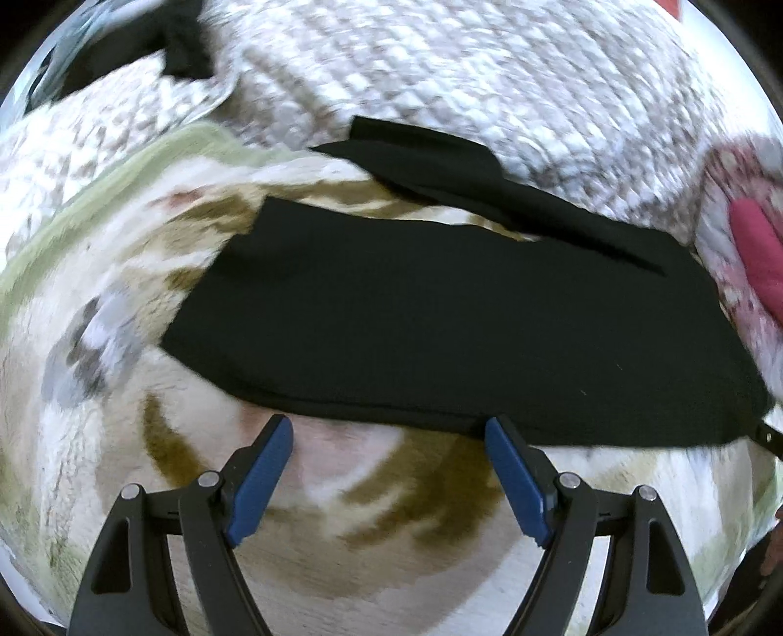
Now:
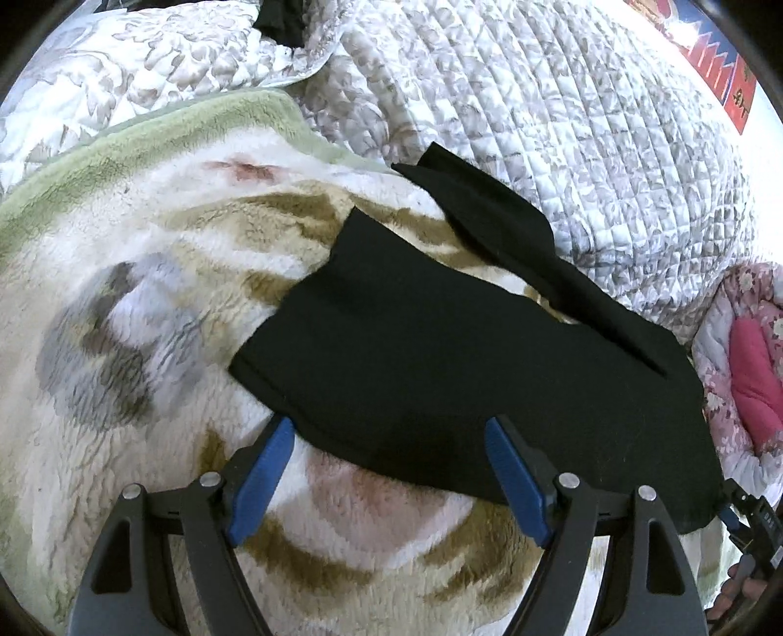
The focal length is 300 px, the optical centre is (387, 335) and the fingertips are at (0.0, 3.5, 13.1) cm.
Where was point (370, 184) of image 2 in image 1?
[282, 171]
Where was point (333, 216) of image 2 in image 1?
[247, 208]
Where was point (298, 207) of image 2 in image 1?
[212, 211]
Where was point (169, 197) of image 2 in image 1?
[121, 240]
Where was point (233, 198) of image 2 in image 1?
[163, 223]
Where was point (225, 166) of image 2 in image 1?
[161, 200]
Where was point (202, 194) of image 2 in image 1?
[144, 228]
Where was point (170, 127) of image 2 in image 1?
[111, 186]
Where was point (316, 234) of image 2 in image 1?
[231, 227]
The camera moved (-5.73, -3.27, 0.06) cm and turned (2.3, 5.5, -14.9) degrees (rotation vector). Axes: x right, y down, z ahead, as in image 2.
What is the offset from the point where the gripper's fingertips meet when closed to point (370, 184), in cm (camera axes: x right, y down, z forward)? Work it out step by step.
Match in image 1: (282, 171)
Lens distortion: too large to triangulate
Estimated depth ~ 21.0 cm
Right of the camera ~ -1.3 cm
Down from the camera ~ -11.7 cm
Offset = (right, down, depth) - fingertips = (-1.3, -11.7, 21.0) - (0.0, 3.5, 13.1) = (-1.3, -15.2, 7.9) cm
Between the fingers? no
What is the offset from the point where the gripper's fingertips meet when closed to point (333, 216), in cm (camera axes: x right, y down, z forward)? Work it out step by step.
Match in image 1: (247, 208)
Lens distortion: too large to triangulate
Estimated depth ~ 17.7 cm
Right of the camera ~ -3.4 cm
Down from the camera ~ -7.5 cm
Offset = (right, down, depth) - fingertips = (-3.4, -7.5, 17.7) - (0.0, 3.5, 13.1) = (-3.4, -11.0, 4.6) cm
Between the fingers? no
